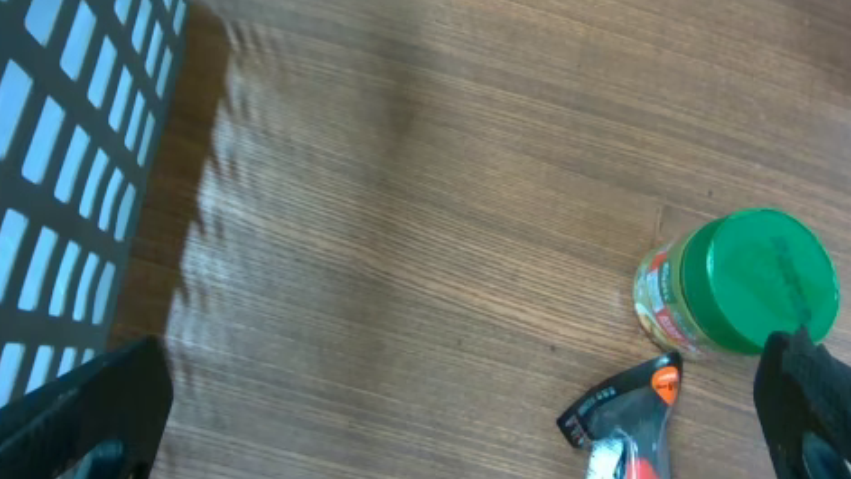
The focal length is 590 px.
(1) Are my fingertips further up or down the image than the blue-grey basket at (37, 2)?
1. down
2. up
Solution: 1. down
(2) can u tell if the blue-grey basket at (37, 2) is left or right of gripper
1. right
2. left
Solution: 2. left
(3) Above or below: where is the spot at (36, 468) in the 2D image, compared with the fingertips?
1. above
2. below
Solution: 2. below
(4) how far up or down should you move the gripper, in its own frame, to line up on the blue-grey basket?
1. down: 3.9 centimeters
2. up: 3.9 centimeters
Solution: 2. up: 3.9 centimeters
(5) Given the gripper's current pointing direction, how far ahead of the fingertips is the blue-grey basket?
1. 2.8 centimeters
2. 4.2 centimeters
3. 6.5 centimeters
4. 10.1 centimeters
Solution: 4. 10.1 centimeters
